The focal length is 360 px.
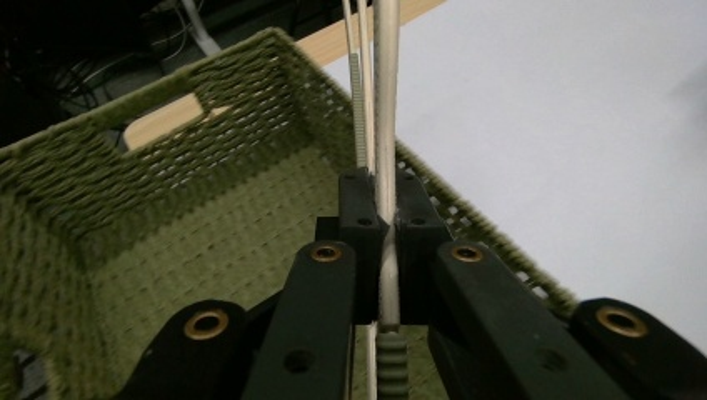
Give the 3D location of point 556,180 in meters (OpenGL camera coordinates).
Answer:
(0.202, 0.018, -0.355)

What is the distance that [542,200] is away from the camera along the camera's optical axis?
0.343m

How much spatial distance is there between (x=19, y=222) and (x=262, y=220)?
0.602 feet

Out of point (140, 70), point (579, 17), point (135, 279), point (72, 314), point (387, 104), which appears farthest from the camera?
point (140, 70)

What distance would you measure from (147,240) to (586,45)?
22.53 inches

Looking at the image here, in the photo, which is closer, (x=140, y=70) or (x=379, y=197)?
(x=379, y=197)

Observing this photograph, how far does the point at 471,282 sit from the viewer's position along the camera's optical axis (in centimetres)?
6.8

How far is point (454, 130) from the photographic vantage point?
1.314 ft

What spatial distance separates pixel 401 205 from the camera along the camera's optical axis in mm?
95

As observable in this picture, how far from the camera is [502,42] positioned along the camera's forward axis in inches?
19.01

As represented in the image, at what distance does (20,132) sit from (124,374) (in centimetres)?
121.0

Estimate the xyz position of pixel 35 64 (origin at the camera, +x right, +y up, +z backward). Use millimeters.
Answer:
(-1291, 553, -1464)

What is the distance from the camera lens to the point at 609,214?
0.331 m

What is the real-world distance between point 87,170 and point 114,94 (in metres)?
1.514

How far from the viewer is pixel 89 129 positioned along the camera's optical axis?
0.944ft

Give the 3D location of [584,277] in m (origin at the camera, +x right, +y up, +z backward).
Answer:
(0.195, -0.066, -0.300)

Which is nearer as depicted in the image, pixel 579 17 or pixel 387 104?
pixel 387 104

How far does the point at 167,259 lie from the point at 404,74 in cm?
34.5

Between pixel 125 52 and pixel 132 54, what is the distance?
0.069 m

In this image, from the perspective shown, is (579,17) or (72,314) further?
(579,17)

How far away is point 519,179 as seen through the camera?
14.14 inches

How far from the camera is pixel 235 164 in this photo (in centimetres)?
39.0

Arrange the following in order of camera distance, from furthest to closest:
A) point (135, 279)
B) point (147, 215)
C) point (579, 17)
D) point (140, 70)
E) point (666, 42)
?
point (140, 70)
point (579, 17)
point (666, 42)
point (147, 215)
point (135, 279)
